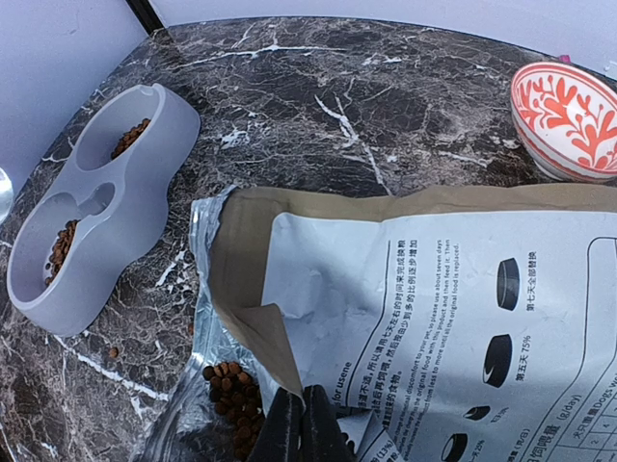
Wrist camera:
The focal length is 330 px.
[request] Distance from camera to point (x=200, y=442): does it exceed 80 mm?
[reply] yes
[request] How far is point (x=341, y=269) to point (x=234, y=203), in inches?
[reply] 2.2 in
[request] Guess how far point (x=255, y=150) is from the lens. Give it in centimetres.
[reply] 30.3 cm
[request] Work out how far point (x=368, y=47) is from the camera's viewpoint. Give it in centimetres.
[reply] 33.8 cm
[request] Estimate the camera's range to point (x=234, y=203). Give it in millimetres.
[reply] 149 mm
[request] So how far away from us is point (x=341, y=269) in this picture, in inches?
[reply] 5.5 in
